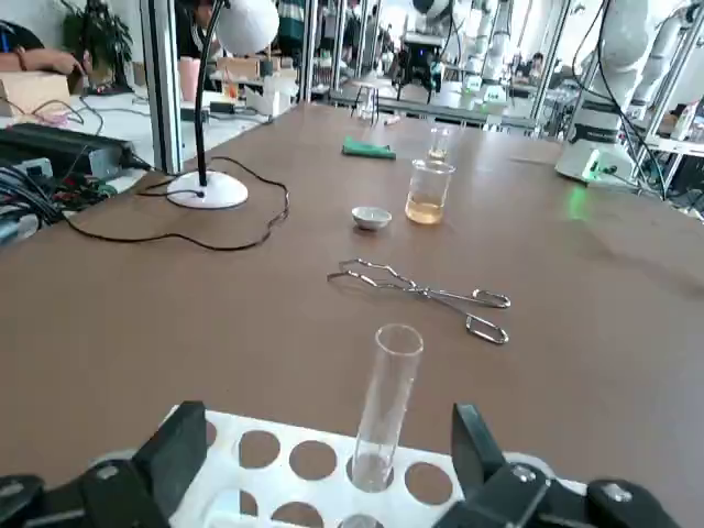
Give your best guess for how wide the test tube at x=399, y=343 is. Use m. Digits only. 0.017
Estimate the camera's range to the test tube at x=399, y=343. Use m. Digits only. 0.167
